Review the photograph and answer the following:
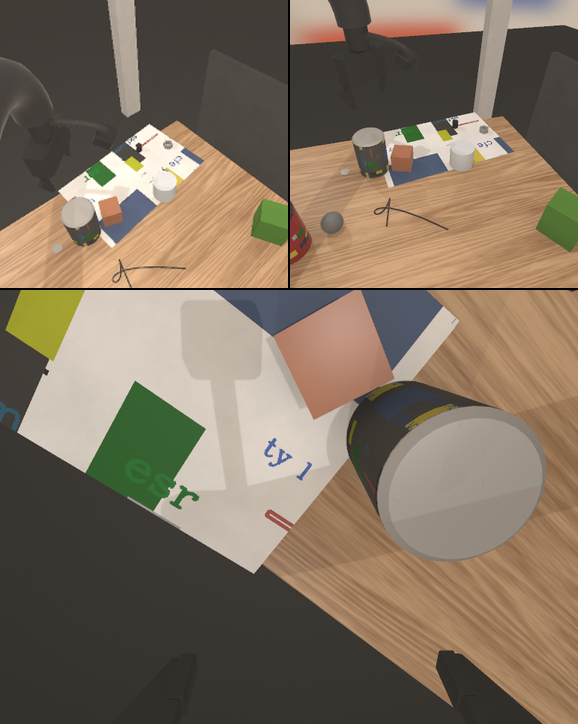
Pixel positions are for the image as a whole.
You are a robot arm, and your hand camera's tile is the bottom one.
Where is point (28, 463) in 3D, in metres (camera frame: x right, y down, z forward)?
(-0.803, -0.135, 1.174)

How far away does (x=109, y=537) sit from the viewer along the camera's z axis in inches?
50.39

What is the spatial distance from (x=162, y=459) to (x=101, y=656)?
1510 millimetres

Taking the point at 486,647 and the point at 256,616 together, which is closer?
the point at 486,647

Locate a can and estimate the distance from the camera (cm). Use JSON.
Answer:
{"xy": [444, 469], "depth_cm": 16.2}

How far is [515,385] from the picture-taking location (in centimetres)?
25.4

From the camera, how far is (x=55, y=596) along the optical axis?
4.514ft

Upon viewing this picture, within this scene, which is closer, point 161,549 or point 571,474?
point 571,474

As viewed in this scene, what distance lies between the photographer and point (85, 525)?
4.132ft

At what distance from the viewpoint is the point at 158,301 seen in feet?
0.765

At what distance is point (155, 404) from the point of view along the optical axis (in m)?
0.258

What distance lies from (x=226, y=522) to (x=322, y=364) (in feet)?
0.469

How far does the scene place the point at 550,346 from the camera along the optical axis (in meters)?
0.244

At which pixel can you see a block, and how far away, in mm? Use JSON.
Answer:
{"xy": [335, 355], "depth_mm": 201}

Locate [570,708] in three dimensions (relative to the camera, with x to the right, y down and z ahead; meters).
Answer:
(0.280, 0.201, 0.379)

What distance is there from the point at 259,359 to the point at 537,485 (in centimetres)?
17.4

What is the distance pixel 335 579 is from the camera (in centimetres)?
31.6

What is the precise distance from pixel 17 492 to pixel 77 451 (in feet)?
3.885
